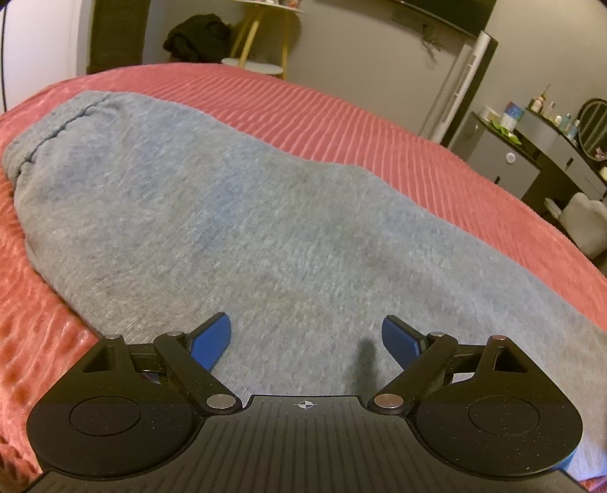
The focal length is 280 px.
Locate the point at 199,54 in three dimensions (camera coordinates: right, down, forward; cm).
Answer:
(-58.6, -108.9, 122.6)

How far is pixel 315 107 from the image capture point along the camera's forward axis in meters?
0.486

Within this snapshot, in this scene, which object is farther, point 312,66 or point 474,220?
point 312,66

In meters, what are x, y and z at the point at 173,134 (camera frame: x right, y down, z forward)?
(-0.108, -0.095, 0.202)

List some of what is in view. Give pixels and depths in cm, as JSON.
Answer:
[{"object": "dark dresser", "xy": [531, 151], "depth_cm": 109.8}, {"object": "pink ribbed bedspread", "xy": [341, 113], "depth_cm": 50.3}, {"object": "yellow-legged side table", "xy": [262, 34], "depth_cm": 136.5}, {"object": "white tower fan", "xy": [460, 83], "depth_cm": 112.7}]

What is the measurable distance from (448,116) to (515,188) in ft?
1.705

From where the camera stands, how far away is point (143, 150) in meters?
0.180

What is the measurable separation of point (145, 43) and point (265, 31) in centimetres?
98.4

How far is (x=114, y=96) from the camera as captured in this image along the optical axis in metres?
0.198

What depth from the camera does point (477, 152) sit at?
1160 mm

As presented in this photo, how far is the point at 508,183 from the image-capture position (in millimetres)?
1185

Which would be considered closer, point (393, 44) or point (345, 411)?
point (345, 411)

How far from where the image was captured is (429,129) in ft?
4.976

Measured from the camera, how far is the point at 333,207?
21.2cm

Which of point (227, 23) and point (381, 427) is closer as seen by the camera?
point (381, 427)

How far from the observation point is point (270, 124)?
0.387 metres

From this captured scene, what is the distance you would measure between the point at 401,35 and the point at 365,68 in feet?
1.058

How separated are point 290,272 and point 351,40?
5.679 ft
